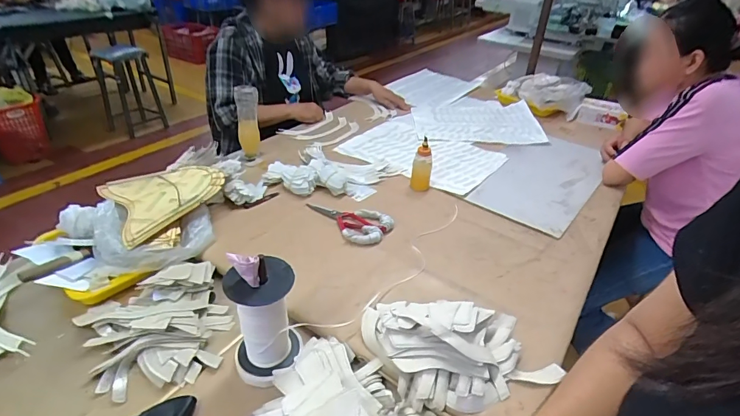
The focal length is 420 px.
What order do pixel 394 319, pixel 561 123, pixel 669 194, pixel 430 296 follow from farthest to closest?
pixel 561 123 > pixel 669 194 > pixel 430 296 > pixel 394 319

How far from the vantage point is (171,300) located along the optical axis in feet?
2.432

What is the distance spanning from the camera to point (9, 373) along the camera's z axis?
669 mm

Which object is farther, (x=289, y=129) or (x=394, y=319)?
(x=289, y=129)

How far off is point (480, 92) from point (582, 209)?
0.854m

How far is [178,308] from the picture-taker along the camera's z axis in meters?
0.723

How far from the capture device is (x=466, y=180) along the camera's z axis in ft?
3.800

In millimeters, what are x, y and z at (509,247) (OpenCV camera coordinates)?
(309, 88, 935)

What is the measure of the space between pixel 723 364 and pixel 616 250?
126.4 cm

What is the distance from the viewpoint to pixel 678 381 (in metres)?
0.221

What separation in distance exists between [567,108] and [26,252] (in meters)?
1.616

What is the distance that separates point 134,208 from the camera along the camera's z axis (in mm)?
859

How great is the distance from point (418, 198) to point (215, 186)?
49.3 centimetres

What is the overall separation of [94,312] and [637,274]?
135.6 centimetres

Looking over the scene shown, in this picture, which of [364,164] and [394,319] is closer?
[394,319]

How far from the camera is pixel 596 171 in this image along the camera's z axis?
120.9cm

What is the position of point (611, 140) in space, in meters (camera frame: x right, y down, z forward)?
(0.758, -0.211, 1.323)

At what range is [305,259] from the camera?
2.820ft

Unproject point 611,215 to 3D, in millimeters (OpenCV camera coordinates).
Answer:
(595, 19, 1036)

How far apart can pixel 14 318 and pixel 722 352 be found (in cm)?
94.6

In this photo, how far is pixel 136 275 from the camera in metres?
0.791

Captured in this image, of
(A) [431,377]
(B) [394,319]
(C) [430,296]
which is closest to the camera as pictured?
(A) [431,377]

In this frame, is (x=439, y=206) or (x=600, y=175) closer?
(x=439, y=206)
